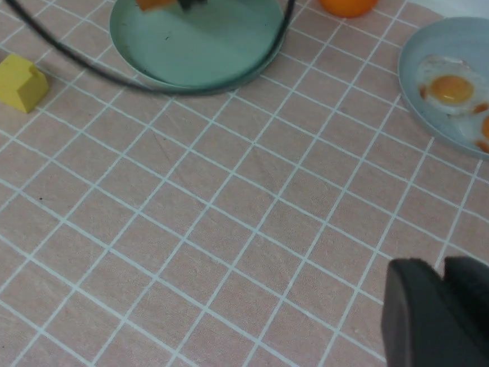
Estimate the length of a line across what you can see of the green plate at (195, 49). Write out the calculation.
Actual span ≈ 17.7 cm
Edge pixels: (114, 44), (276, 33)
Apparent span = √((276 − 114)² + (44 − 33)²) = 162 px
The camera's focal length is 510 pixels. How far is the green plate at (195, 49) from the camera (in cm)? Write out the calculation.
Depth = focal length × actual span / apparent span = 510 × 17.7 / 162 = 55.7 cm
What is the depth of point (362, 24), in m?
0.59
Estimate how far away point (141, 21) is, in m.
0.57
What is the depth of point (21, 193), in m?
0.46
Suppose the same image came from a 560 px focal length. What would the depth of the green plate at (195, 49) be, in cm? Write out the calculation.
Depth = focal length × actual span / apparent span = 560 × 17.7 / 162 = 61.2 cm
